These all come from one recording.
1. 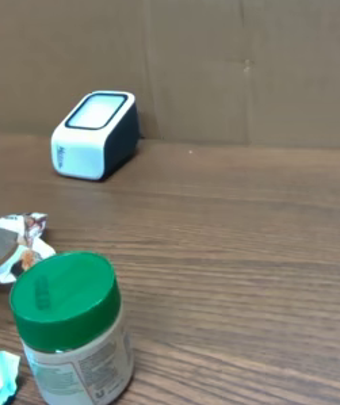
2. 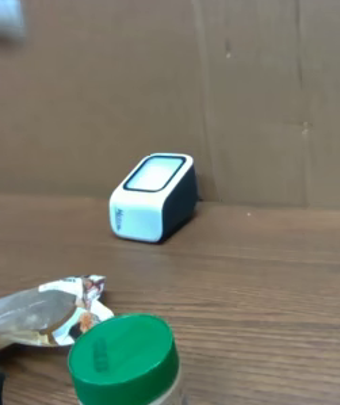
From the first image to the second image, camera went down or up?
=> up
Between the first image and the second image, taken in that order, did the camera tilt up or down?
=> up
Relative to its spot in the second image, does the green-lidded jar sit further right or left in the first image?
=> left
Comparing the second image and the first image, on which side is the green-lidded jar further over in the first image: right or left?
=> left
